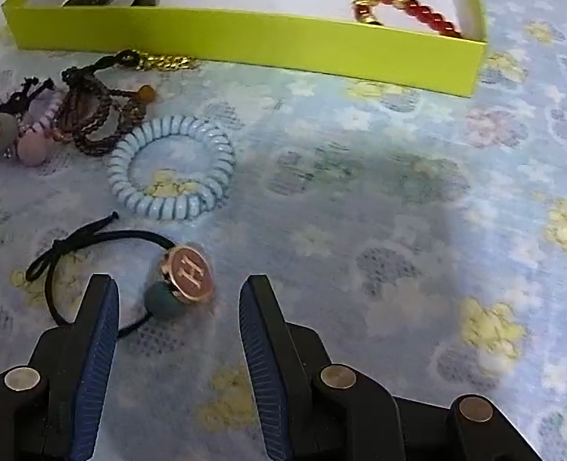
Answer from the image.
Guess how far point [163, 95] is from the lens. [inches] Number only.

8.4

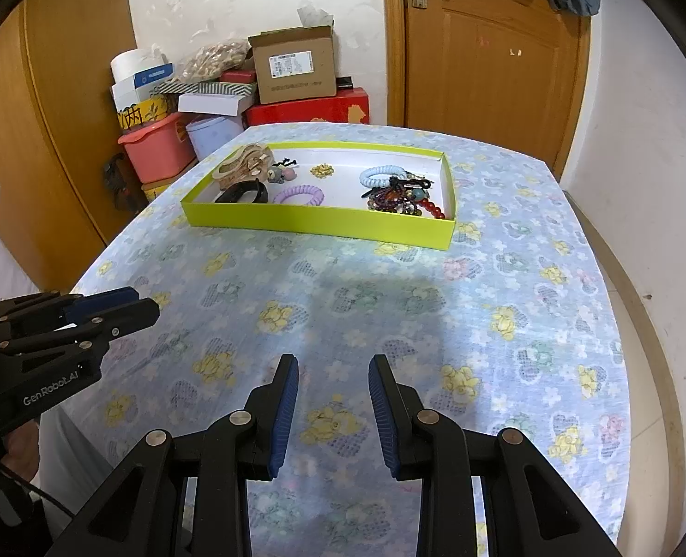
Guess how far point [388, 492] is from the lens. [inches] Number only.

4.7

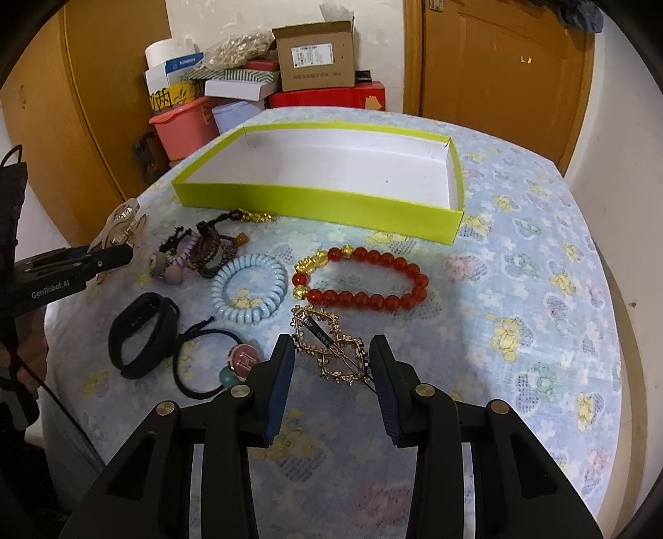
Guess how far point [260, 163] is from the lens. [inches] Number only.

10.9

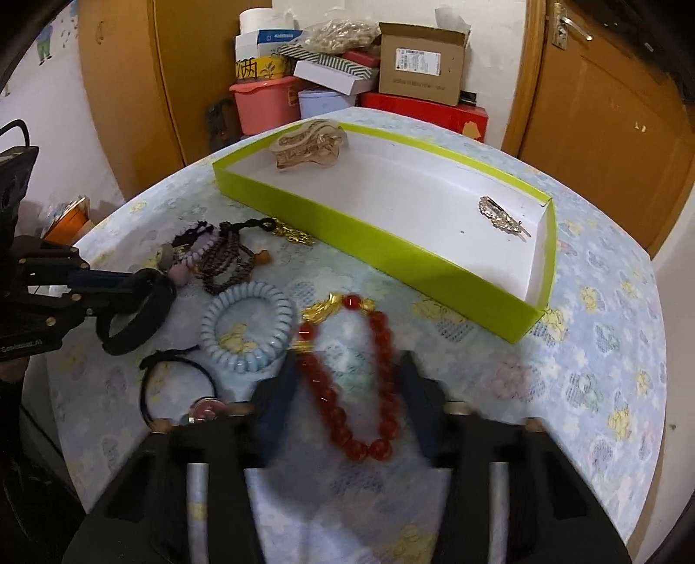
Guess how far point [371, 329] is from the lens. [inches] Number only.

5.4

